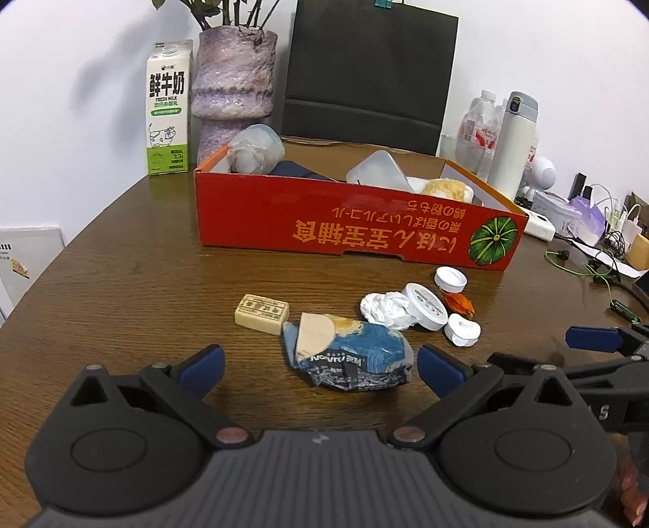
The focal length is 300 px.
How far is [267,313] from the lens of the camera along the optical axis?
0.618 feet

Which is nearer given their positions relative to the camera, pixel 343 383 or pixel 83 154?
pixel 343 383

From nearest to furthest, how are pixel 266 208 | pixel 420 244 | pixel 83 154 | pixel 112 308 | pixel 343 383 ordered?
pixel 343 383 < pixel 112 308 < pixel 266 208 < pixel 420 244 < pixel 83 154

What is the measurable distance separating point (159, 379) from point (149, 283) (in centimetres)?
16.2

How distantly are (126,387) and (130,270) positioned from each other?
18.4 cm

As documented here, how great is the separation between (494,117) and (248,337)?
2.024 feet

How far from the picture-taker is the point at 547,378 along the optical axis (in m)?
0.074

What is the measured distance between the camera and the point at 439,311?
20.9cm

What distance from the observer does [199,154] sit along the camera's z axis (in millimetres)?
449

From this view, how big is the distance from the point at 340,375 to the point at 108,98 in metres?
0.663

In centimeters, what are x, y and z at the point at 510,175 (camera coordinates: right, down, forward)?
(34.2, -17.5, 45.2)

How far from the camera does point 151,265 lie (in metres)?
0.236

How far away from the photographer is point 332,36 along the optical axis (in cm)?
35.3

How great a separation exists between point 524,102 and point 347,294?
473mm

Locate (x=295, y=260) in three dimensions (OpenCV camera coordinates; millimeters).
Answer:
(-23, -11, 267)

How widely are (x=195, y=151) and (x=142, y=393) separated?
1.690ft

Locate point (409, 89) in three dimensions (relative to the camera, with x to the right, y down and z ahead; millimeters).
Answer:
(137, -286, 399)

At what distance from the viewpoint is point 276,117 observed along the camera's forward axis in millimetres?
493

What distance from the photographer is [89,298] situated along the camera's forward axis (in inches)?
7.45

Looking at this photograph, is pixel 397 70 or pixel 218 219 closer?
pixel 218 219

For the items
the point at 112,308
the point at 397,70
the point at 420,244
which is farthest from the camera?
the point at 397,70

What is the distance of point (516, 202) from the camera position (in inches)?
22.93
